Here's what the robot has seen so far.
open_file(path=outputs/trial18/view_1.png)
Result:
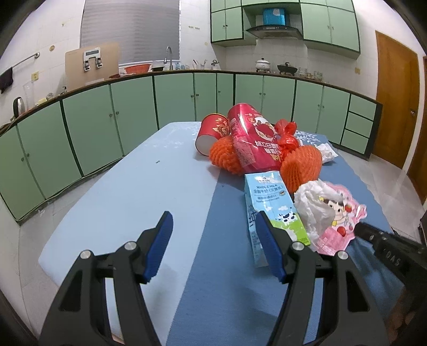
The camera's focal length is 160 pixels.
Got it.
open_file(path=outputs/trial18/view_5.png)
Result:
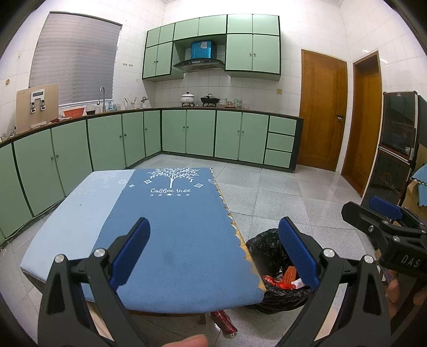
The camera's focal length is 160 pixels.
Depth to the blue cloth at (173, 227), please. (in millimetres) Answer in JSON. {"answer_mm": 361}
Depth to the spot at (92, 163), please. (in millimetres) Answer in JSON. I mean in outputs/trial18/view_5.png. {"answer_mm": 1413}
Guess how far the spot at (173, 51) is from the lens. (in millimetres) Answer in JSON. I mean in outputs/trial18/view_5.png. {"answer_mm": 2131}
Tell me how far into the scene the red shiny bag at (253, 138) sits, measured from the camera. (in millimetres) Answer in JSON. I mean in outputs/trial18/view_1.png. {"answer_mm": 245}
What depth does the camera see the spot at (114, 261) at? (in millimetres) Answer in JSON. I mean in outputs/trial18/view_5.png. {"answer_mm": 63}
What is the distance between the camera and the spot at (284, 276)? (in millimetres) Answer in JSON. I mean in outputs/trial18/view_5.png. {"answer_mm": 572}
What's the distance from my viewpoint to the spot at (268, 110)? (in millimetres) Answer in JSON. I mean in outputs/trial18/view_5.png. {"answer_mm": 2452}
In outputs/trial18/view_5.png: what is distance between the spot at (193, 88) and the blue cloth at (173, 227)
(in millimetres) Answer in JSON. {"answer_mm": 2884}
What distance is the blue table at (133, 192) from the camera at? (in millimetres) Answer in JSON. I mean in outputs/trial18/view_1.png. {"answer_mm": 247}
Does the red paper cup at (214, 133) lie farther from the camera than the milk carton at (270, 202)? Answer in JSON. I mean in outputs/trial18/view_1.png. {"answer": true}
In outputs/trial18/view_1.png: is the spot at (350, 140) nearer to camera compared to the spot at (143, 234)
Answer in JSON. {"answer": false}
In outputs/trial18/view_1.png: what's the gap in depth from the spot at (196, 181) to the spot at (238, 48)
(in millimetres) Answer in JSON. {"answer_mm": 2072}
